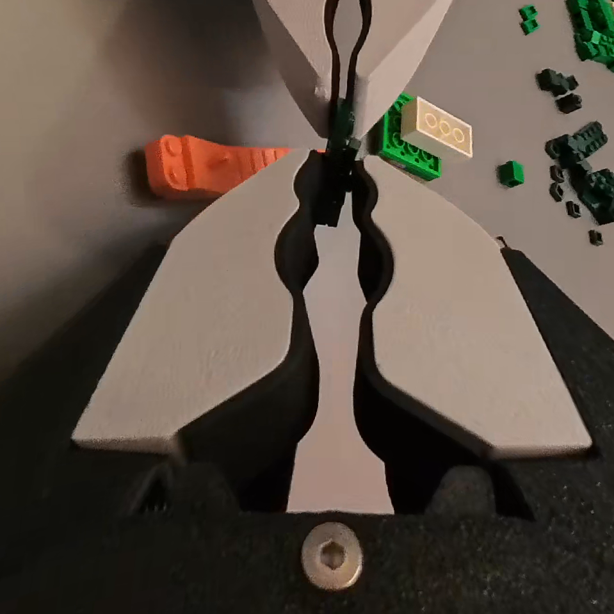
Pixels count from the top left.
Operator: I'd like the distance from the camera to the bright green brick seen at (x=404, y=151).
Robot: Estimated at 19.9 centimeters.
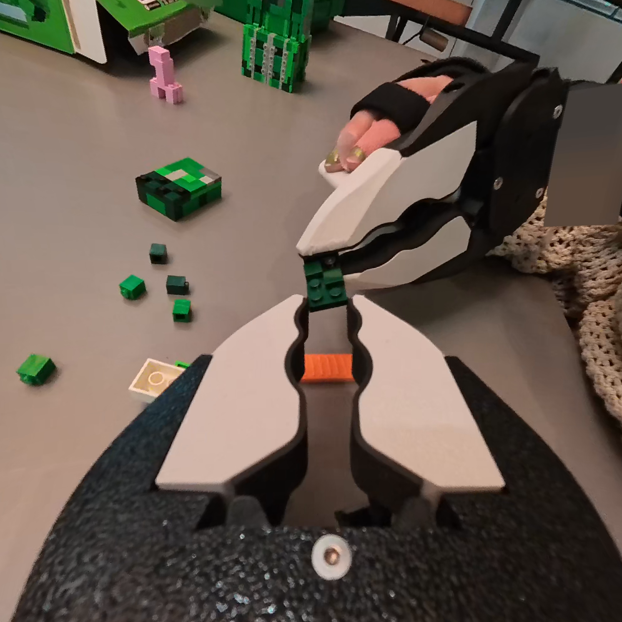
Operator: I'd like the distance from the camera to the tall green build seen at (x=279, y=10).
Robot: Estimated at 39.1 centimeters.
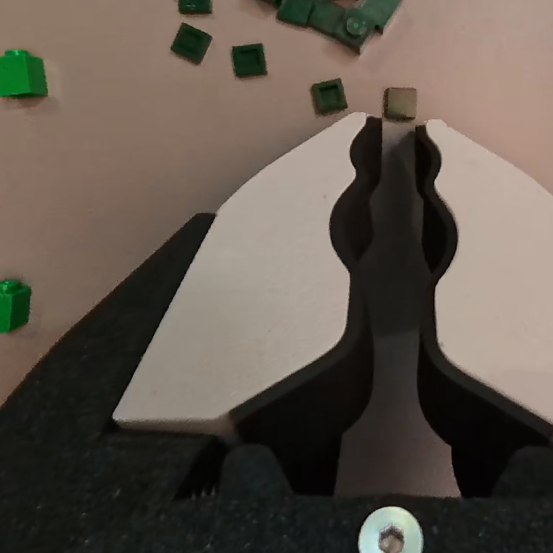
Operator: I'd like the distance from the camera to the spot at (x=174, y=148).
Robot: Estimated at 15.0 centimeters.
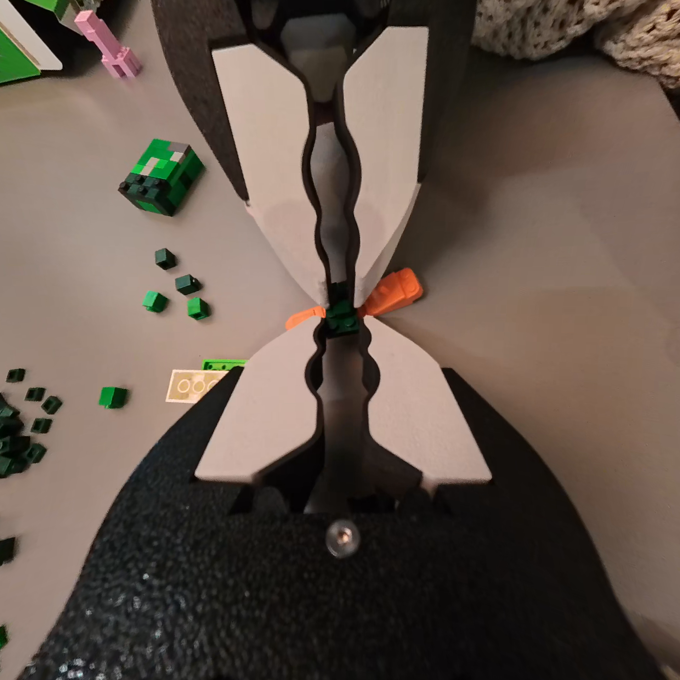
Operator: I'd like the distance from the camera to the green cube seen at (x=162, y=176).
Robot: Estimated at 19.0 centimeters.
